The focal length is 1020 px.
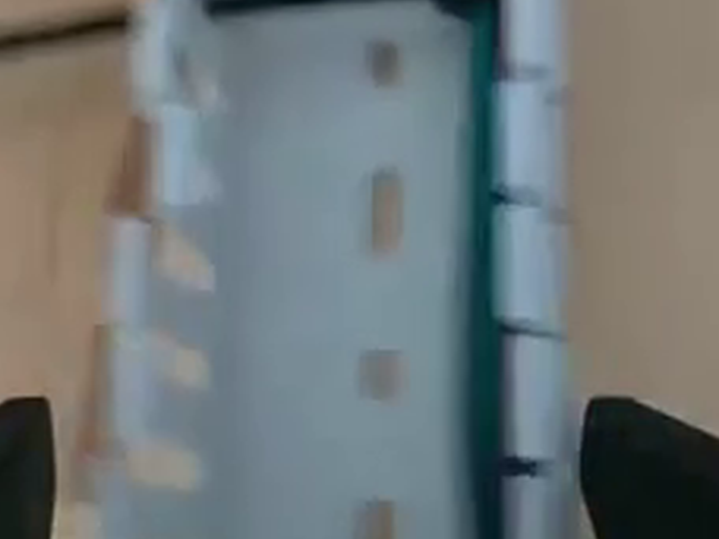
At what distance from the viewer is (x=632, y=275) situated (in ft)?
0.506

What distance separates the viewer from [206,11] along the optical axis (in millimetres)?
173

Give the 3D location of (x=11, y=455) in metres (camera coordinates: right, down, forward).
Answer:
(-0.030, 0.016, 0.086)

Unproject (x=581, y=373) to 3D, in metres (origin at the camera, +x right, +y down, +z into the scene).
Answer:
(0.031, 0.015, 0.151)

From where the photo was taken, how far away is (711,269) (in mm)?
153

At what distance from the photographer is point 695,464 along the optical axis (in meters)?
0.091

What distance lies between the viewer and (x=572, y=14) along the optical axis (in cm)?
16.9

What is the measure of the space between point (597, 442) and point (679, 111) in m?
0.073

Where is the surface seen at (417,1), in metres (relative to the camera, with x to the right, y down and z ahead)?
(0.009, -0.043, 0.167)

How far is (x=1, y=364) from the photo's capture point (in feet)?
0.571

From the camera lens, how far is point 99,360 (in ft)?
0.547

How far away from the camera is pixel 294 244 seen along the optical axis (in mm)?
159

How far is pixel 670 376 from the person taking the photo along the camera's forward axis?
0.149m
